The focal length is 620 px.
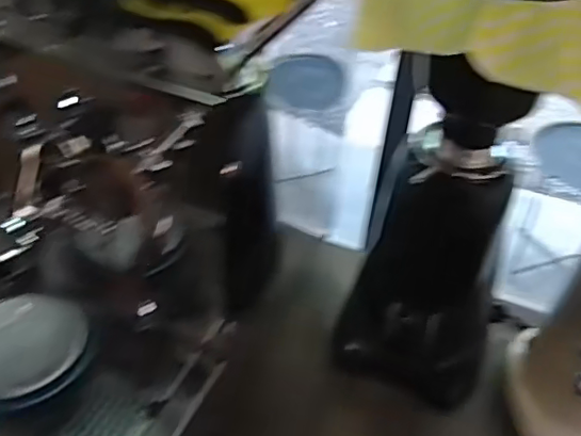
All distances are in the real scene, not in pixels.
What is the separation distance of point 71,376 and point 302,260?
0.472 m

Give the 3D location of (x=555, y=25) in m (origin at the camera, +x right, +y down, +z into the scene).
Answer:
(0.229, -0.167, 0.524)

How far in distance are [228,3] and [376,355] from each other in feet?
1.860

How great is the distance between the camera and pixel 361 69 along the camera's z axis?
1479mm

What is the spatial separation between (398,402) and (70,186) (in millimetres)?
540

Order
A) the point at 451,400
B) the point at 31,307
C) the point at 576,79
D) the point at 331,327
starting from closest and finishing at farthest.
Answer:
the point at 576,79
the point at 31,307
the point at 451,400
the point at 331,327

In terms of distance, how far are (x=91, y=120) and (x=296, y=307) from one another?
496 mm

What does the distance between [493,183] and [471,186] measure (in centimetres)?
2.8

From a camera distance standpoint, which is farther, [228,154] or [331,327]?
[331,327]

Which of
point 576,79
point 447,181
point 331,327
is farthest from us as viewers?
point 331,327

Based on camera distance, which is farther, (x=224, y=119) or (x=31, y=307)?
(x=224, y=119)

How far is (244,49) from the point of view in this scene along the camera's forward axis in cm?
55.6

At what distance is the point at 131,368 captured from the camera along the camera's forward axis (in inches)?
28.29

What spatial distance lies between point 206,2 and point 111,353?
0.417 m

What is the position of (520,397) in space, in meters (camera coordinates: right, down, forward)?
(0.326, 0.251, 0.909)

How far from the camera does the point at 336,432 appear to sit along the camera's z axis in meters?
0.894

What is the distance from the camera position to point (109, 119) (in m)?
0.673

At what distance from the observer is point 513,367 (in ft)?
3.035

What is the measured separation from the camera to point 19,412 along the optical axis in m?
0.688

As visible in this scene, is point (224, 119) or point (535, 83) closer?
point (535, 83)

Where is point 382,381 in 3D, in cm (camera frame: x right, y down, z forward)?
(12.9, 22.9, 90.3)

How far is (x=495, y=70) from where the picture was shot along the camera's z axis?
53.5 cm

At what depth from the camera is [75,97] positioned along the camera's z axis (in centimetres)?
64.7
